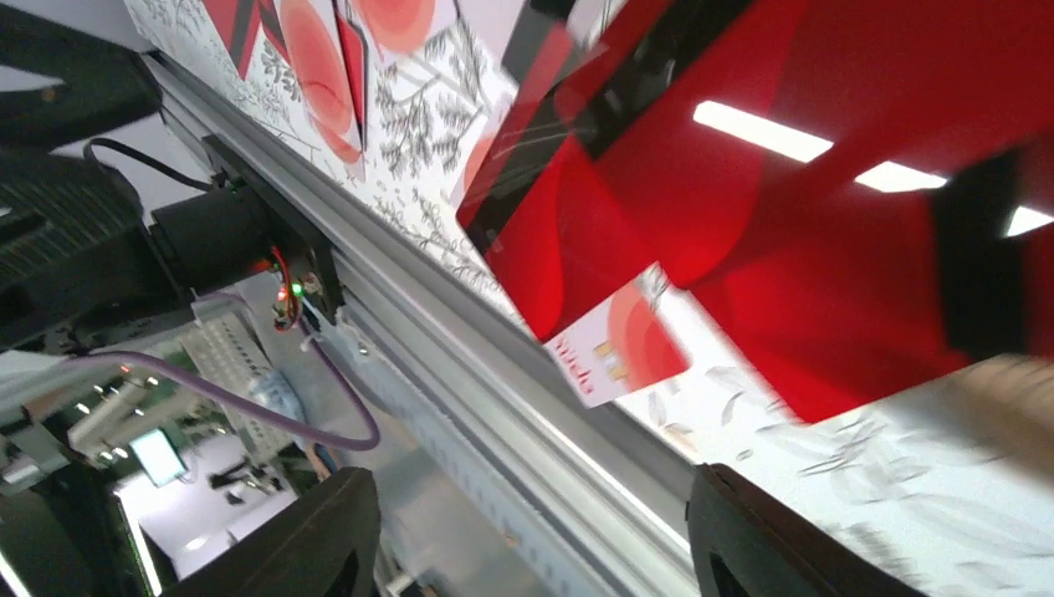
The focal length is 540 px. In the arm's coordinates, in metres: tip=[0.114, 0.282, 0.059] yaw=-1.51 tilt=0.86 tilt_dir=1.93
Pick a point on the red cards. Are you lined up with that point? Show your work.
Red cards: pixel (796, 249)
Spot straight below the gripper: (715, 352)
Gap right in the picture: about 0.010 m
Gap up in the picture: about 0.033 m
Picture right, in the arm's axes = (cos(yaw), sin(yaw)) = (cos(-1.51), sin(-1.51)) = (0.061, -0.998)
Picture up, in the arm's axes = (-sin(yaw), cos(yaw)) = (0.998, 0.061)
Move = gap right * picture right + gap up * picture up = 0.010 * (0.061, -0.998) + 0.033 * (0.998, 0.061) = (0.034, -0.008) m
Target = tip + move = (0.114, 0.282) + (0.034, -0.008) = (0.148, 0.274) m
Distance to move = sqrt(0.034^2 + (-0.008)^2) = 0.035 m
Lined up (within 0.02 m)? 0.035 >= 0.02, so no
